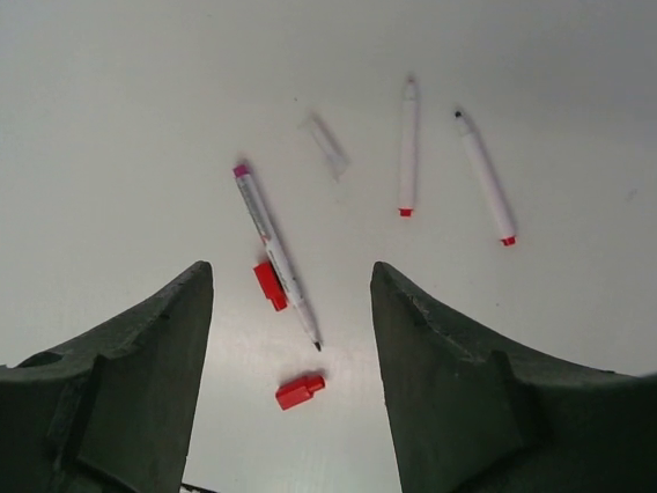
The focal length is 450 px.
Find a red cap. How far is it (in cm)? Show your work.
Location: (294, 394)
Edges: (277, 401), (323, 379)
Apparent size = sqrt((323 - 277)^2 + (401 - 379)^2) = 51 px
True size: about 3.6 cm
Depth = focal length * true size / apparent size = 450 * 3.6 / 51 = 31.8 cm
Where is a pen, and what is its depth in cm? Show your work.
Location: (248, 186)
Edges: (238, 165), (318, 350)
Apparent size = sqrt((318 - 238)^2 + (350 - 165)^2) = 202 px
True size: about 13.6 cm
Depth = focal length * true size / apparent size = 450 * 13.6 / 202 = 30.3 cm
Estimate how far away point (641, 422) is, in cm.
3.8
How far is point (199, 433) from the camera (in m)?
0.335
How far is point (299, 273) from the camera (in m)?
0.308
